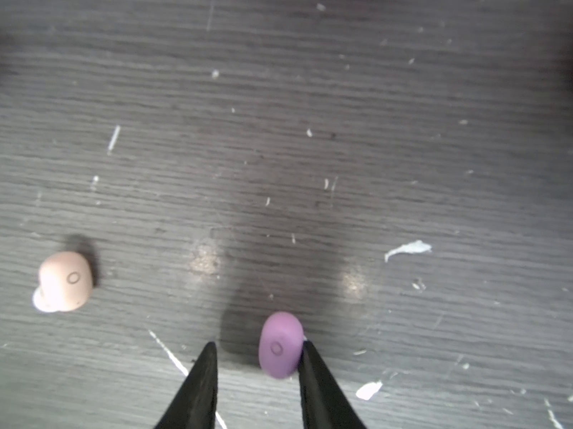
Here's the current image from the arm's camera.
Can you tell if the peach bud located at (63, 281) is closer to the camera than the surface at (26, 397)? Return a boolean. True
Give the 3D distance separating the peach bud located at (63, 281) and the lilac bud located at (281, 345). About 8.3 centimeters.
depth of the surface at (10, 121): About 7.8 centimeters.
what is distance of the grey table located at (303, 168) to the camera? About 8.5 centimeters.
